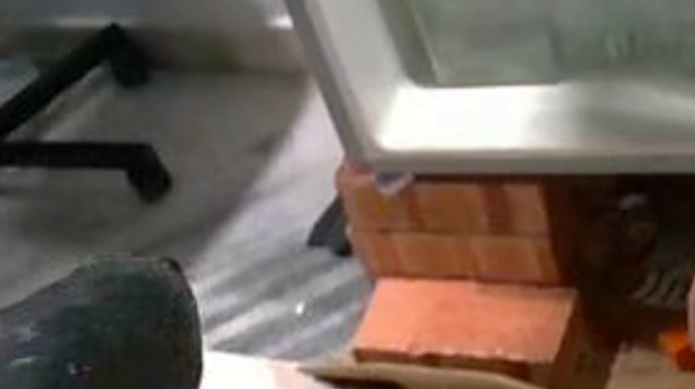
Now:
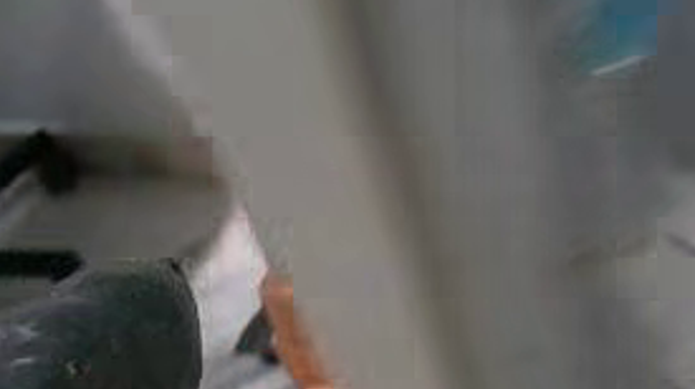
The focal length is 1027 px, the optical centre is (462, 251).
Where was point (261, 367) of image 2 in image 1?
[333, 260]
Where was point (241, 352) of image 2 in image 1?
[313, 245]
